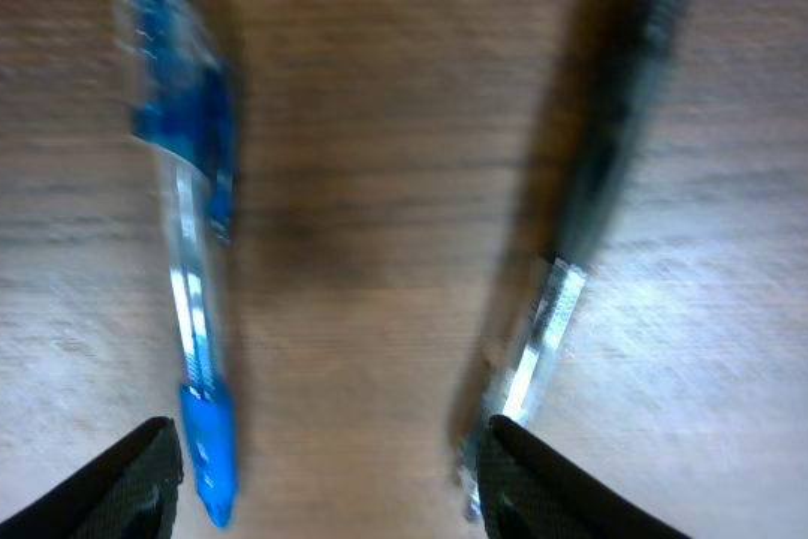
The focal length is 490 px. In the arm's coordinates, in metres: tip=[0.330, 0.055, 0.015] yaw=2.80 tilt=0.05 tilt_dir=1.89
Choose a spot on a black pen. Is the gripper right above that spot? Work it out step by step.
Black pen: at (549, 285)
Where the gripper would land: (331, 357)
Gap right in the picture ≈ 0.048 m
Gap up in the picture ≈ 0.021 m
Picture right, in the arm's axes = (cos(yaw), sin(yaw)) = (cos(2.80), sin(2.80)) = (-0.942, 0.335)
Picture up, in the arm's axes = (-sin(yaw), cos(yaw)) = (-0.335, -0.942)
Move = gap right × picture right + gap up × picture up = 0.048 × (-0.942, 0.335) + 0.021 × (-0.335, -0.942) = (-0.052, -0.004) m
New position = tip + move = (0.330, 0.055) + (-0.052, -0.004) = (0.278, 0.051) m
Distance to move = √((-0.052)² + (-0.004)²) = 0.052 m
Lined up (within 0.02 m)? 0.052 ≥ 0.02, so no
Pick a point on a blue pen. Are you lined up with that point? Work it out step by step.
Blue pen: at (190, 270)
Where the gripper would land: (331, 357)
Gap right in the picture ≈ -0.031 m
Gap up in the picture ≈ 0.025 m
Picture right, in the arm's axes = (cos(yaw), sin(yaw)) = (cos(2.80), sin(2.80)) = (-0.942, 0.335)
Picture up, in the arm's axes = (-sin(yaw), cos(yaw)) = (-0.335, -0.942)
Move = gap right × picture right + gap up × picture up = -0.031 × (-0.942, 0.335) + 0.025 × (-0.335, -0.942) = (0.021, -0.034) m
New position = tip + move = (0.330, 0.055) + (0.021, -0.034) = (0.351, 0.021) m
Distance to move = √(0.021² + (-0.034)²) = 0.040 m
Lined up (within 0.02 m)? 0.040 ≥ 0.02, so no
